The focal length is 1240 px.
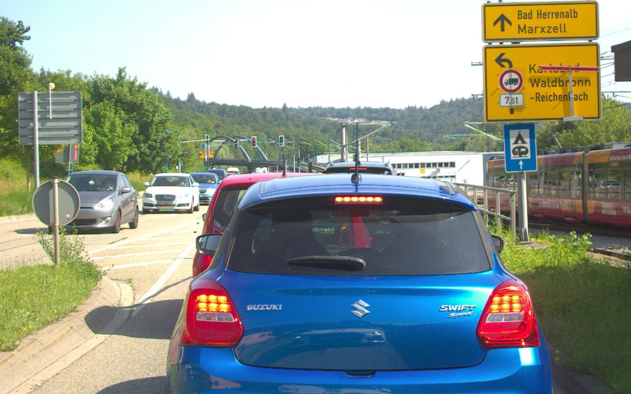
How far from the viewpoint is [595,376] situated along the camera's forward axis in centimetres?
840

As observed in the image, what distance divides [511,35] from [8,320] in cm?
1084

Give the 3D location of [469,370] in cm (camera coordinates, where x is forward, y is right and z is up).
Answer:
(524, 65, -73)

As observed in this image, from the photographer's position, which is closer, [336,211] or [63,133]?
[336,211]

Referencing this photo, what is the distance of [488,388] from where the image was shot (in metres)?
5.18

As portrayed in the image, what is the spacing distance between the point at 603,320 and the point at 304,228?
5.02 meters

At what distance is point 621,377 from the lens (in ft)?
26.1

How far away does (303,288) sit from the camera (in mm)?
5327

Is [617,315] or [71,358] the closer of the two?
[71,358]

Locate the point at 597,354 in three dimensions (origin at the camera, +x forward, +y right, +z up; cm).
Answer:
(898, 204, -113)

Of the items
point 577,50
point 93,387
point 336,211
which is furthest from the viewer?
point 577,50

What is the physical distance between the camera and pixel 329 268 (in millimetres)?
6481

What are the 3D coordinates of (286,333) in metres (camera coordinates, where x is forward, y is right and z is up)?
(5.23, -0.12, -0.57)

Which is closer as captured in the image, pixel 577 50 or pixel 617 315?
pixel 617 315

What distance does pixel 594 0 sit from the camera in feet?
63.5

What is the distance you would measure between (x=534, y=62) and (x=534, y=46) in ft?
0.83

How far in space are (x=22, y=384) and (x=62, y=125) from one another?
173 feet

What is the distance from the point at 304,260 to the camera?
6544 millimetres

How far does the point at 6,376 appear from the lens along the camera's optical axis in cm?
857

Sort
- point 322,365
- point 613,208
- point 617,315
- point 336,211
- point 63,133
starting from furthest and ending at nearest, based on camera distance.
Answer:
point 63,133
point 613,208
point 617,315
point 336,211
point 322,365

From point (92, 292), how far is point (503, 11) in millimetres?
8915

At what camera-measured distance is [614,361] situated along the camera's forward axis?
8.35 m

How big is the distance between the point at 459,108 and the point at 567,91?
1.67 m
